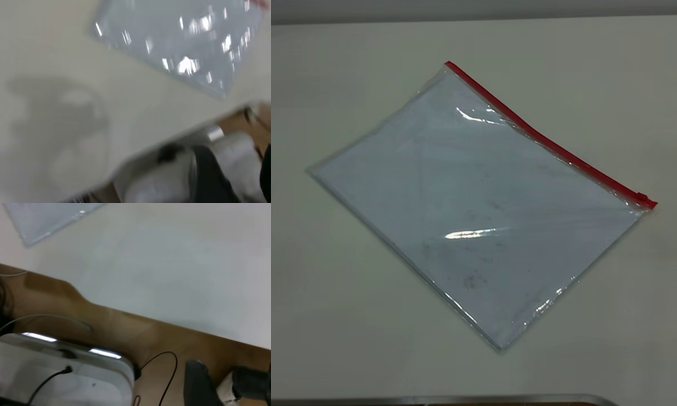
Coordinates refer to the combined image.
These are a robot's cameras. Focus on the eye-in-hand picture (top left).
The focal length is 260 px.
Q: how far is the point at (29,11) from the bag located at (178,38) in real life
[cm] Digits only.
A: 27.8
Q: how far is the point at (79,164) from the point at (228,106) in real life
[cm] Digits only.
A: 33.9
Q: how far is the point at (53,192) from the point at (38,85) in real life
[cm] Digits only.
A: 19.4
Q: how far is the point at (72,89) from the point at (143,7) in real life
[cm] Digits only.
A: 20.7
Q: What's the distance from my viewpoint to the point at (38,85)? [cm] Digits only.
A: 45.1
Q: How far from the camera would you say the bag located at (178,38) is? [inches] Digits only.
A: 20.7
